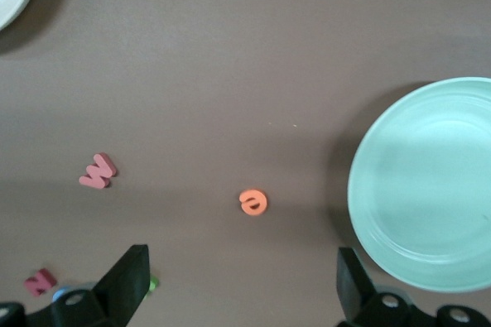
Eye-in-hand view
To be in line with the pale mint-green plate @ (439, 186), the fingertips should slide 6.9 in right.
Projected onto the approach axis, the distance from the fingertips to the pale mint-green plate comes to 5.4 in.
